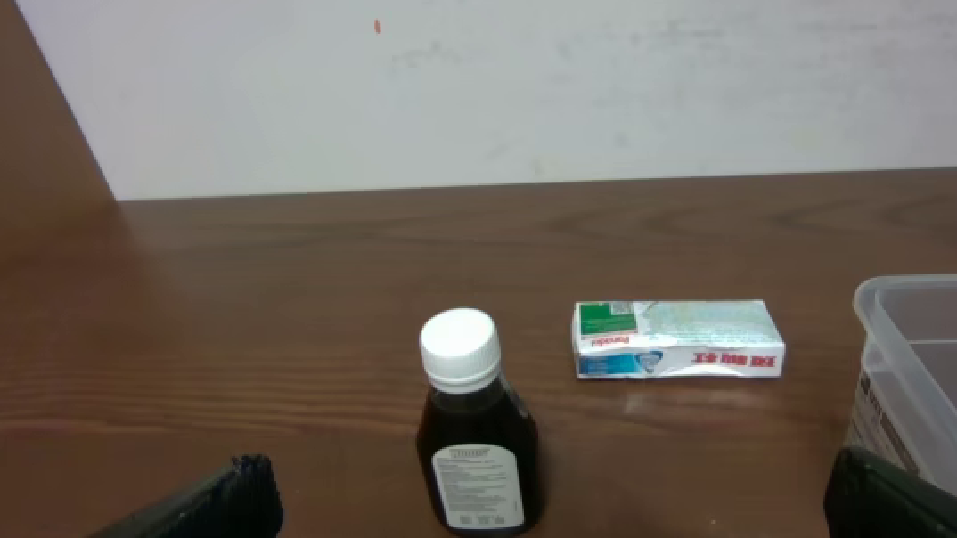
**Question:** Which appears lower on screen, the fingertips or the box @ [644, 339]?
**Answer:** the fingertips

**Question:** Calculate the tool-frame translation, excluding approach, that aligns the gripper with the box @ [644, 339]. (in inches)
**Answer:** 2.4 inches to the right; 4.3 inches down

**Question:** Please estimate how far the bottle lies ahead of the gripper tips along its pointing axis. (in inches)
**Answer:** 4.3 inches

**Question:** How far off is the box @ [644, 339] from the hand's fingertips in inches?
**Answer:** 9.7 inches

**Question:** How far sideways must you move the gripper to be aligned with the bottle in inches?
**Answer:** 1.0 inches to the left

